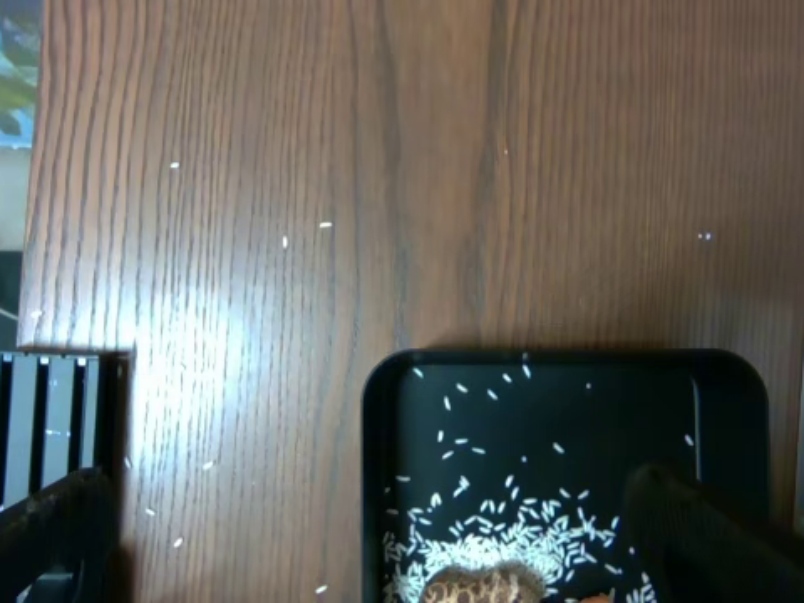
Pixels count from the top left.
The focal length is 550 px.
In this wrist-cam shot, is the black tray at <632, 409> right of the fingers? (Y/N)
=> Y
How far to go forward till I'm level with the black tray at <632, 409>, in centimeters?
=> Around 16.2 centimeters
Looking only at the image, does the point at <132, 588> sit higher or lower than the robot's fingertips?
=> Lower
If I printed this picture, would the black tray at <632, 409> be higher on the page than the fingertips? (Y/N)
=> Y
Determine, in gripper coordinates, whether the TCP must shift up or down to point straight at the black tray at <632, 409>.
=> Down
